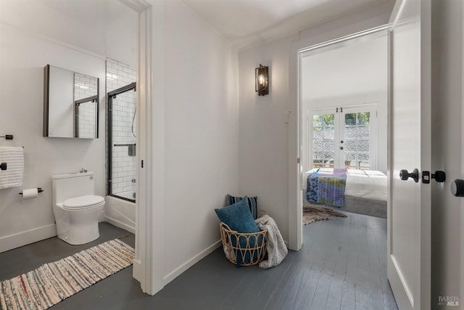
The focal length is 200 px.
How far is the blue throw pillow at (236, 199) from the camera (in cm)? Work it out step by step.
Edges: (225, 204), (257, 204)
True size ≈ 36.9 cm
Size in pixels = 257 − 225 = 32 px
Depth = focal length × true size / size in pixels = 200 × 36.9 / 32 = 230.6 cm
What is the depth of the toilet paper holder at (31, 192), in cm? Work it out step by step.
Edges: (18, 194), (43, 190)
True size ≈ 29.5 cm
Size in pixels = √((43 − 18)² + (194 − 190)²) = 25 px
Depth = focal length × true size / size in pixels = 200 × 29.5 / 25 = 236.0 cm
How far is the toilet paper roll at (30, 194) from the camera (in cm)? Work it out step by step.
Edges: (20, 193), (40, 191)
True size ≈ 22.3 cm
Size in pixels = √((40 − 20)² + (193 − 191)²) = 20 px
Depth = focal length × true size / size in pixels = 200 × 22.3 / 20 = 223.0 cm
